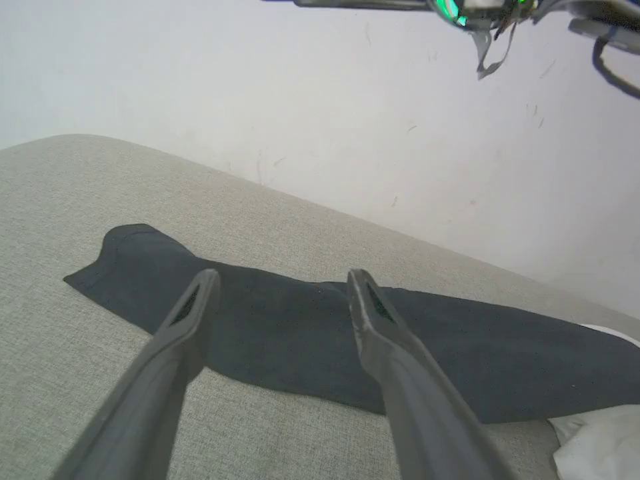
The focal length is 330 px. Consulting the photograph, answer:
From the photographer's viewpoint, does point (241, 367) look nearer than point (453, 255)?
Yes

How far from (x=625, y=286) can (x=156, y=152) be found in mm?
867

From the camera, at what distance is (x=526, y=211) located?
1.944 ft

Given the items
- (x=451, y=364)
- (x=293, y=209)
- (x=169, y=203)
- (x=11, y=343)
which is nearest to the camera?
(x=11, y=343)

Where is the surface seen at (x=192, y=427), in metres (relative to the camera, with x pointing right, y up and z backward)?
(-0.072, -0.106, -0.181)

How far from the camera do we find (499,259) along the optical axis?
647 mm

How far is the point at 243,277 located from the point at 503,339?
0.207 m

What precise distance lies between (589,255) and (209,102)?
74.0 centimetres

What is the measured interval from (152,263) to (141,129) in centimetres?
49.7

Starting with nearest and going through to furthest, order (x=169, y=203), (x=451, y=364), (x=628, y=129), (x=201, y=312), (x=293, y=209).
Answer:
(x=201, y=312)
(x=451, y=364)
(x=169, y=203)
(x=293, y=209)
(x=628, y=129)

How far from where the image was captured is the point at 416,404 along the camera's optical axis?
2.54 inches

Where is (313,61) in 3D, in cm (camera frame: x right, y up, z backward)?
(-1.1, 28.3, -51.3)

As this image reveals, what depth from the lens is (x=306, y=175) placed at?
0.616 m

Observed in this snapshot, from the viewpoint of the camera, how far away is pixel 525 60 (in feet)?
1.564

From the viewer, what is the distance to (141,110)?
0.591 meters

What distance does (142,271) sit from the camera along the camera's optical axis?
23.4 centimetres

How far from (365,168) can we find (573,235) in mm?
386

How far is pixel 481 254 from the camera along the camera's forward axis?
646 millimetres

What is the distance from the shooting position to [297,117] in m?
0.562

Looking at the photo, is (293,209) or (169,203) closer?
(169,203)

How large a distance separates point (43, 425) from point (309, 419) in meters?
0.147

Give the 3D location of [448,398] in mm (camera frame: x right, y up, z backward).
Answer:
(24, -30, -64)

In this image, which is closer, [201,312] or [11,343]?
[201,312]
